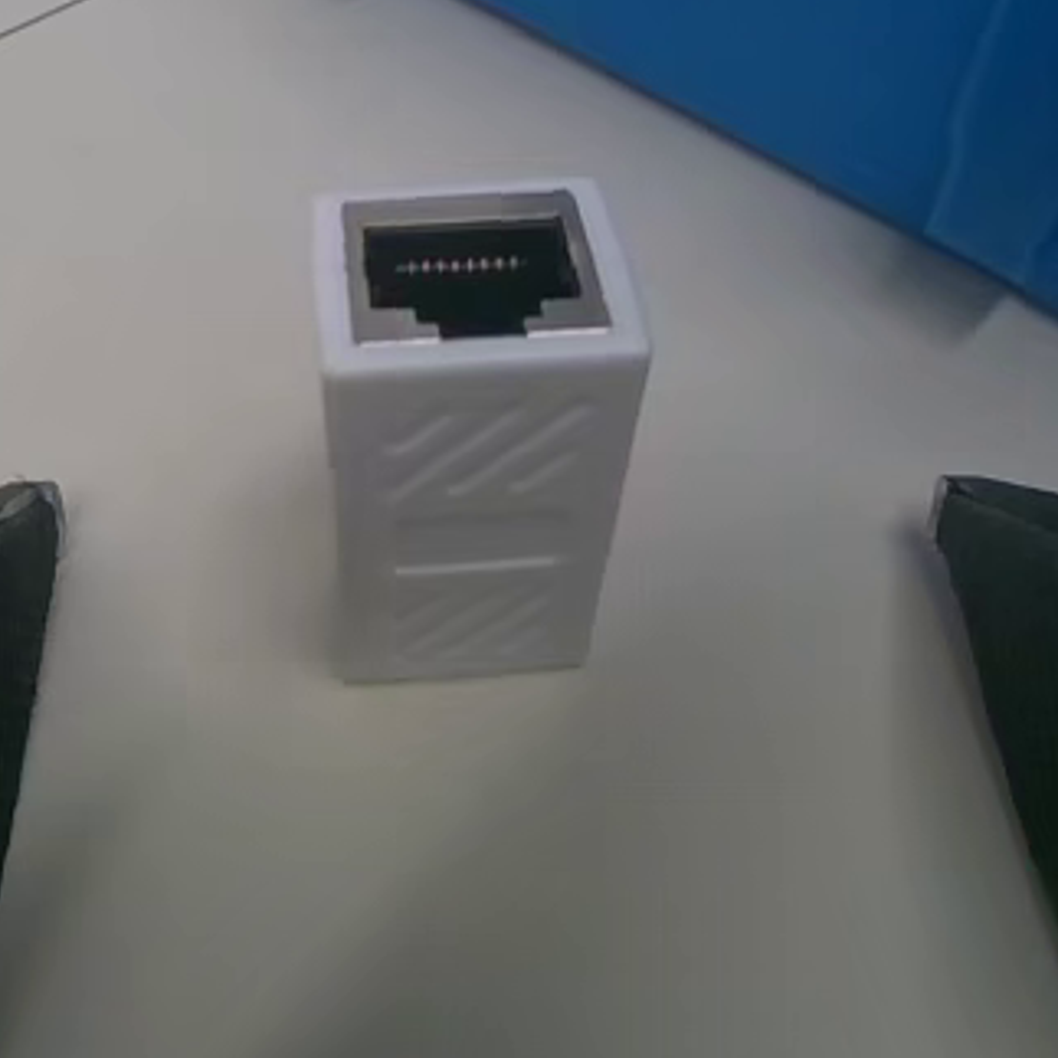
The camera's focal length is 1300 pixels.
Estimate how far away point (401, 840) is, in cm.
9.2
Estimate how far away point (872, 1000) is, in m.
0.085
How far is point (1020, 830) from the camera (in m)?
0.091
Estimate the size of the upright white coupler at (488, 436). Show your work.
Actual size ~ 3.7 cm
Edges: (475, 183), (502, 674)
Size in pixels = sqrt((502 - 475)**2 + (674 - 183)**2) = 492 px
